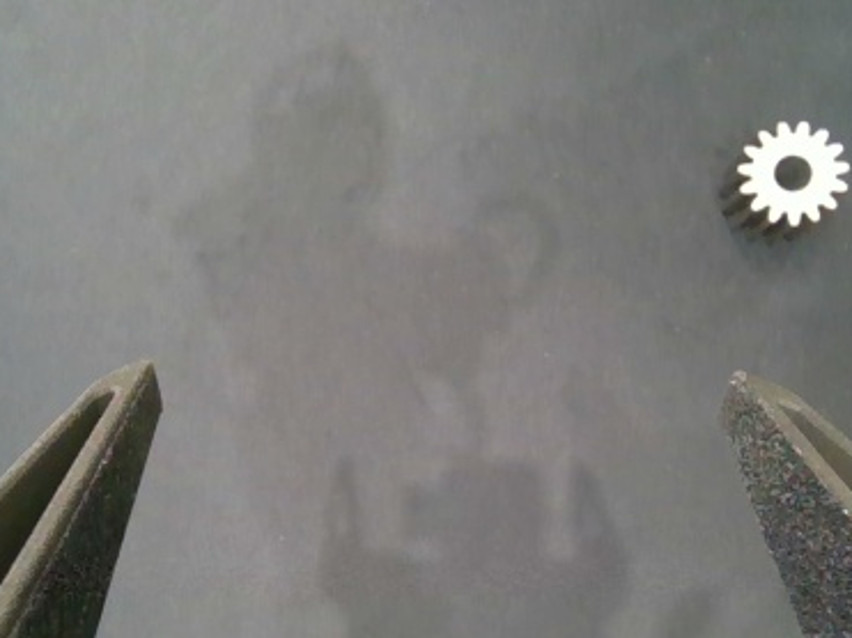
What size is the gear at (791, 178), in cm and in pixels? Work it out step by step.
True size ≈ 4.2 cm
Opposite edges: (768, 232), (813, 131)
Size in the image = √((813 - 768)² + (232 - 131)²) = 111 px
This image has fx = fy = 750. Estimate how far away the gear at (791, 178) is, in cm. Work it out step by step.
Depth = focal length × true size / size in the image = 750 × 4.2 / 111 = 28.4 cm
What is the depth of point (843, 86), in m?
0.318
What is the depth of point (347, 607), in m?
0.337
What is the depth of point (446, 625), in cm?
33.2
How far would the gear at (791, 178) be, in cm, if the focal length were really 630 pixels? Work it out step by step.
Depth = focal length × true size / size in the image = 630 × 4.2 / 111 = 23.8 cm
